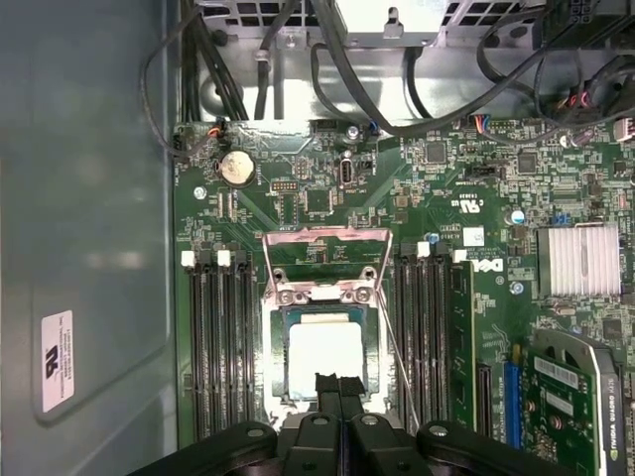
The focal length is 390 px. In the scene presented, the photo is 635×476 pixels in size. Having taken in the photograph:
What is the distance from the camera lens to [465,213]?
0.808ft

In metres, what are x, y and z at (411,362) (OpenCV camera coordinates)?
(0.058, 0.074, 0.242)

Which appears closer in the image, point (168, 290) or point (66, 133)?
point (66, 133)

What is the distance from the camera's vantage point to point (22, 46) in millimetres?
117

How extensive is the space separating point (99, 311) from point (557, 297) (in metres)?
0.254

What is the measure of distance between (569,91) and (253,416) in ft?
0.971

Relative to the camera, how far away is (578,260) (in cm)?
23.8

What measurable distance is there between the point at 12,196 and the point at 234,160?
13.6 cm

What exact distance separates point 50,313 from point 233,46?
207 mm

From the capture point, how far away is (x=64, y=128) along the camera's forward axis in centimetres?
13.7

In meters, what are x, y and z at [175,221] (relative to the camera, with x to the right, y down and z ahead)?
(-0.088, -0.013, 0.241)

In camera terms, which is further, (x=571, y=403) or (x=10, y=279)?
(x=571, y=403)

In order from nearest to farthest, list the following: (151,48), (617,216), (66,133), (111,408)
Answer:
1. (66,133)
2. (111,408)
3. (151,48)
4. (617,216)

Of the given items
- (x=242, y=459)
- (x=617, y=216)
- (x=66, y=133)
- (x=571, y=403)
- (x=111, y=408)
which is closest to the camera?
(x=242, y=459)

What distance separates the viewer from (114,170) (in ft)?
0.568

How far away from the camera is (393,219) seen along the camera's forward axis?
0.245 m

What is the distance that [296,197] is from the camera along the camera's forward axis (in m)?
0.243

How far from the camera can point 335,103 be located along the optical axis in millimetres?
259

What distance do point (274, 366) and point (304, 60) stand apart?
19.8 centimetres

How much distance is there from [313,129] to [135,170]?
107 mm

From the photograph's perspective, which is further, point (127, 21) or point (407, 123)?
point (407, 123)

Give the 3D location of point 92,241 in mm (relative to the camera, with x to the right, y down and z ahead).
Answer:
(-89, -1, 154)

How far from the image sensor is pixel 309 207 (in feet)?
0.799
